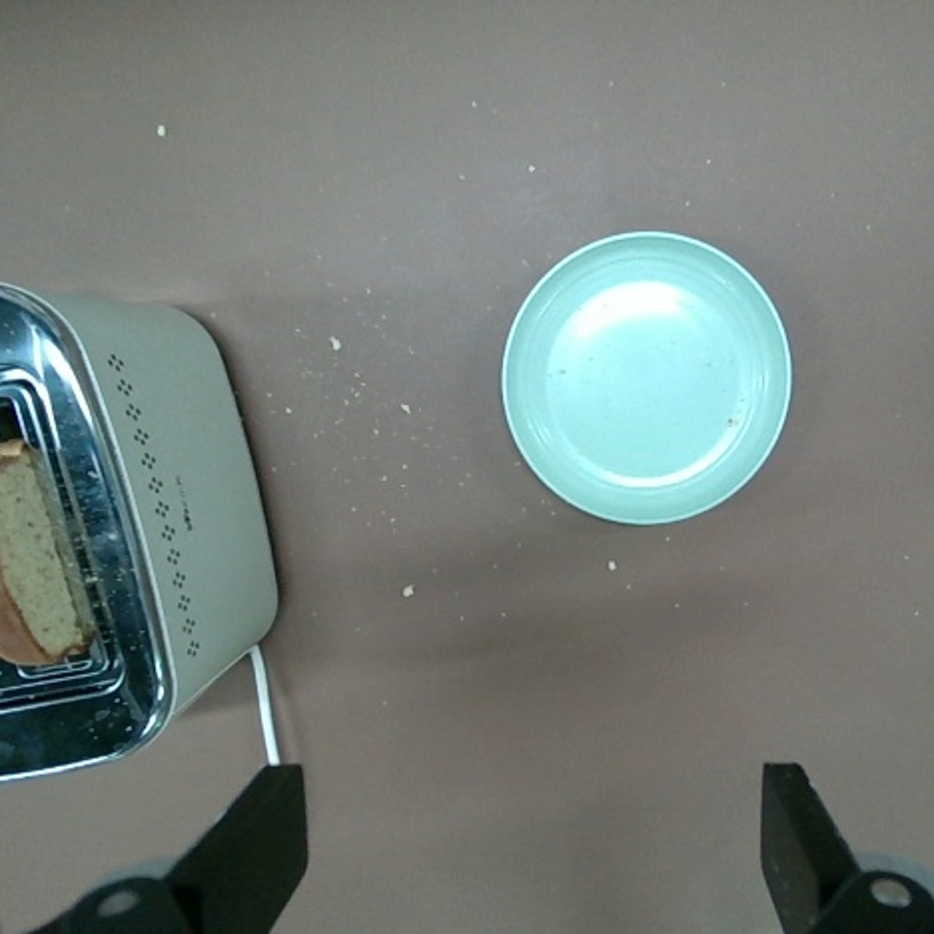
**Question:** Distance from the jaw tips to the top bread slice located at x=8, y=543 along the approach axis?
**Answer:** around 17.6 centimetres

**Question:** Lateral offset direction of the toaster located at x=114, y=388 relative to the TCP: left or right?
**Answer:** left

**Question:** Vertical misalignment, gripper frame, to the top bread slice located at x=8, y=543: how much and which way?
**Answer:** up: 2.2 centimetres

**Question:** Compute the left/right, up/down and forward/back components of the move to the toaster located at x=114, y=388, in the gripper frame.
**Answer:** left: 22.6 centimetres, up: 9.2 centimetres, forward: 22.8 centimetres

